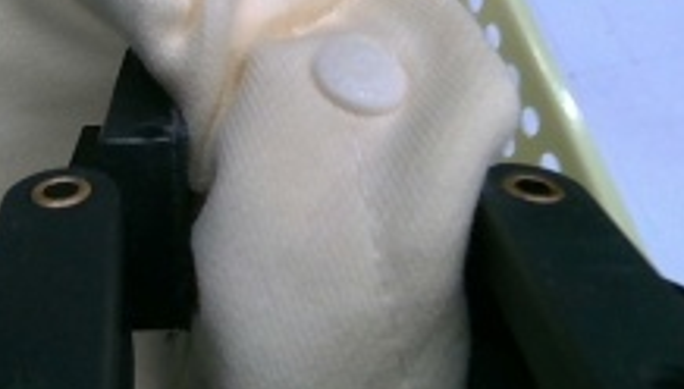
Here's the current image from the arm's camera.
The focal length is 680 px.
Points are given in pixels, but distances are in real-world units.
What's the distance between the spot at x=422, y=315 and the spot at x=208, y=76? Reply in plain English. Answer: The spot at x=422, y=315 and the spot at x=208, y=76 are 0.037 m apart.
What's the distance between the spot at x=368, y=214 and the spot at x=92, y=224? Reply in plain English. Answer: The spot at x=368, y=214 and the spot at x=92, y=224 are 0.030 m apart.
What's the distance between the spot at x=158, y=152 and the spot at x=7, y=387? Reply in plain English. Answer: The spot at x=158, y=152 and the spot at x=7, y=387 are 0.034 m apart.
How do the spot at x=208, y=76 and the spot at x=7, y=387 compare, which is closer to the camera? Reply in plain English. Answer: Between the spot at x=208, y=76 and the spot at x=7, y=387, the one that comes first in depth is the spot at x=7, y=387.
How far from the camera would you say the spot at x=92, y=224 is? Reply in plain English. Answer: The camera sees the spot at x=92, y=224 at a depth of 0.069 m.
